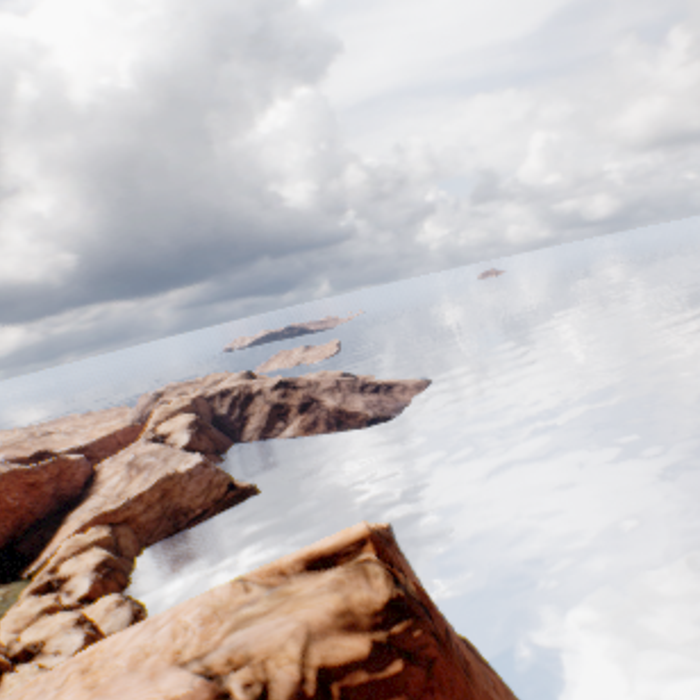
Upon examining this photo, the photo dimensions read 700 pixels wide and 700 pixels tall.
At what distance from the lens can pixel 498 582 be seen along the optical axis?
5793 centimetres

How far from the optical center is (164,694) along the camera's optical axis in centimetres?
1750

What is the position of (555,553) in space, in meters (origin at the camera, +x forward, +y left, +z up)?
(59.92, -17.56, -17.11)

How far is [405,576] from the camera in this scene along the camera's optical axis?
2461 cm

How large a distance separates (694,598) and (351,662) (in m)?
38.9

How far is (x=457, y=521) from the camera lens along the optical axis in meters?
72.0

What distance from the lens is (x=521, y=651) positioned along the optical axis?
158ft

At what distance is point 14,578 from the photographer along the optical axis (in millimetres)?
84849

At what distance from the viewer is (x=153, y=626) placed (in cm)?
2106

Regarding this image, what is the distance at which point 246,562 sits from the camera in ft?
252

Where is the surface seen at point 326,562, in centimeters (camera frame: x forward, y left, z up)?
(2256, 55, -645)

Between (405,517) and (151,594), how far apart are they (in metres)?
26.1

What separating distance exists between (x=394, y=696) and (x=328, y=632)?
2421mm

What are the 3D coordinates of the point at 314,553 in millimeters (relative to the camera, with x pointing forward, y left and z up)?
(23056, 916, -6303)

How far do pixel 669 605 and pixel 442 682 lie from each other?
36.6m

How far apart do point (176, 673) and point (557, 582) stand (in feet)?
143

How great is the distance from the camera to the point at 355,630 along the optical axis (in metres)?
19.7

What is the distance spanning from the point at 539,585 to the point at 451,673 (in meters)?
39.8
